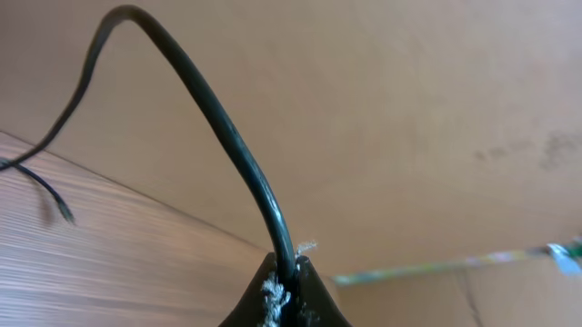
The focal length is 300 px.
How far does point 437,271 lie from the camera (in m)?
1.023

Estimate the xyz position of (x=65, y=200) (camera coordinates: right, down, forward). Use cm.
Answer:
(-29.8, 4.8, 38.6)

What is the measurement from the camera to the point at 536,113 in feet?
1.278

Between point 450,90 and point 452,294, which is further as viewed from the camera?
point 452,294

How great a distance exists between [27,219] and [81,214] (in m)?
0.060

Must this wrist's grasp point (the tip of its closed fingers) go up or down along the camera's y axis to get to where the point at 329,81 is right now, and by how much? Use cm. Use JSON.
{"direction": "up", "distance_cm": 12.3}

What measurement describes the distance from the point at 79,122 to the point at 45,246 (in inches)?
6.13

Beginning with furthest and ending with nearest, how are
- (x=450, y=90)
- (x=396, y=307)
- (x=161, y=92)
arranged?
(x=396, y=307) > (x=450, y=90) > (x=161, y=92)

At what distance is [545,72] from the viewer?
0.331 metres

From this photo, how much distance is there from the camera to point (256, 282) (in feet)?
0.237

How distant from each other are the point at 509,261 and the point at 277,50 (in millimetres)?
1054

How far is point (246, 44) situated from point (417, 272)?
1046 millimetres

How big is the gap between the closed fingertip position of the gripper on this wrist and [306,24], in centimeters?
23.2

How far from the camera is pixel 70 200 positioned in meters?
0.391

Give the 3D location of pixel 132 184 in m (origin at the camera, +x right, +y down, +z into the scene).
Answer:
(-0.252, 0.033, 0.465)

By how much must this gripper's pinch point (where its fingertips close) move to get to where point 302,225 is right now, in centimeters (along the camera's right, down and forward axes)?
(2.4, 10.4, 56.3)

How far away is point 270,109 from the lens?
35.0 cm

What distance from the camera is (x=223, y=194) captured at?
1.692 ft

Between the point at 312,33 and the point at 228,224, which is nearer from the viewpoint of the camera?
the point at 312,33

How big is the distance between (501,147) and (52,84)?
589mm

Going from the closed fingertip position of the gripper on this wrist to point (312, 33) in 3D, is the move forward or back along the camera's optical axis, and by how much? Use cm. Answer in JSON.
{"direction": "forward", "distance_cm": 17.6}

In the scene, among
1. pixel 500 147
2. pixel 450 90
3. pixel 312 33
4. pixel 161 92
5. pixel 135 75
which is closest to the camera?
pixel 312 33

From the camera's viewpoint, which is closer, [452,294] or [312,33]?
[312,33]

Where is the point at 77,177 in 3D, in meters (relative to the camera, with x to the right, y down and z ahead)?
(-0.299, 0.019, 0.409)

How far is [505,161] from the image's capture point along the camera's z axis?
0.482 metres

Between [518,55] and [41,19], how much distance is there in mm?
453

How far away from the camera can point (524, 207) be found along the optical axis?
2.119 feet
